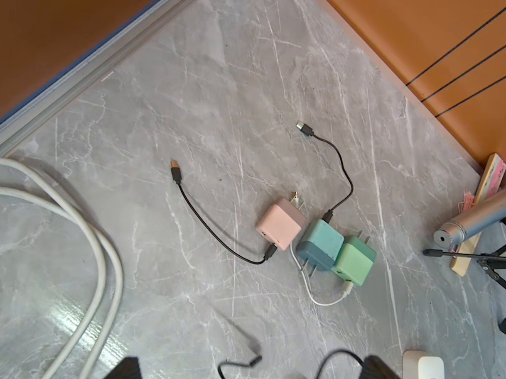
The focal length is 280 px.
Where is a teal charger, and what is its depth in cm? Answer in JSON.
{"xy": [318, 248], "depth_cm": 32.5}
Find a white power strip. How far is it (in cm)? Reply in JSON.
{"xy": [423, 367], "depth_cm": 33.9}
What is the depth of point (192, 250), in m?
0.311
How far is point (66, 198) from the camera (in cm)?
28.5
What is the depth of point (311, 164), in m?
0.374
